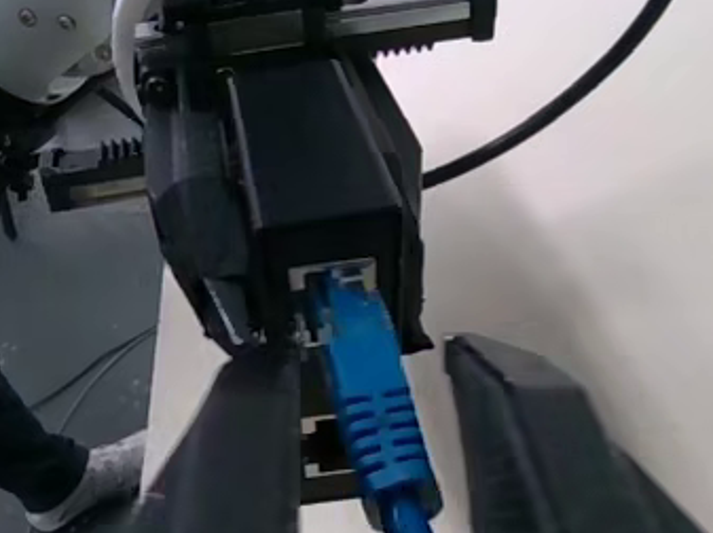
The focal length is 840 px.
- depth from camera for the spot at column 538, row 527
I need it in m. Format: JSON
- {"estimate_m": 0.067}
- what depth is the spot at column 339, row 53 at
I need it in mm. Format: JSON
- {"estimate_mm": 155}
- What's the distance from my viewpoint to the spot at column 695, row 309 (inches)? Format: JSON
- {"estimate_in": 9.5}
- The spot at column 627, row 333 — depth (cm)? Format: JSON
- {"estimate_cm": 24.5}
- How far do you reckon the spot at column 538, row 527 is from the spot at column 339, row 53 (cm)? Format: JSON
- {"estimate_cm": 10.8}
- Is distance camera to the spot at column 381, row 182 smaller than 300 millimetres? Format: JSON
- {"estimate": true}
